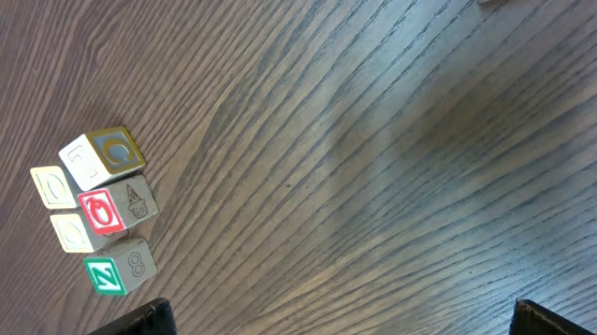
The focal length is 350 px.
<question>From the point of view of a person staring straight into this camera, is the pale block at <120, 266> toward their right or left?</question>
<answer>right</answer>
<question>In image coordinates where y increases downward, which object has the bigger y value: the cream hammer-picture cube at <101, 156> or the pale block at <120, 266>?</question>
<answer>the pale block</answer>
